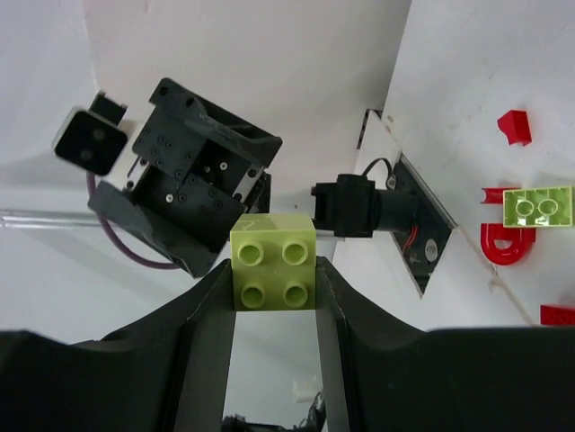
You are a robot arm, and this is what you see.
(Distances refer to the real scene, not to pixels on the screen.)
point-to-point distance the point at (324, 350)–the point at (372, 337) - 38 millimetres
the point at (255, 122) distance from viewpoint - 747 millimetres
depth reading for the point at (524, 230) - 308 millimetres
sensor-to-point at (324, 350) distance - 101 millimetres
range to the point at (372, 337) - 67 millimetres
